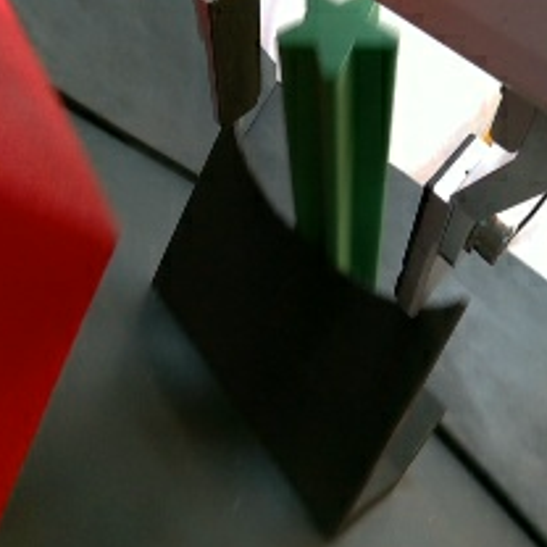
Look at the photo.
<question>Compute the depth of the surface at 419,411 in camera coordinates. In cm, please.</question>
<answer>21.6</answer>
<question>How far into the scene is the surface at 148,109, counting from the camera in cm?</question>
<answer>41.3</answer>
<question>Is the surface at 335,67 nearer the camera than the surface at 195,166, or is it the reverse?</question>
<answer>surface at 335,67</answer>
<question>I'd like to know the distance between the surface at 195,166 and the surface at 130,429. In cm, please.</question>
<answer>37.1</answer>
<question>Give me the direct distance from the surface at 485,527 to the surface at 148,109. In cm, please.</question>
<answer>38.7</answer>
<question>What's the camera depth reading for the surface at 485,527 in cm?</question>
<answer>24.5</answer>
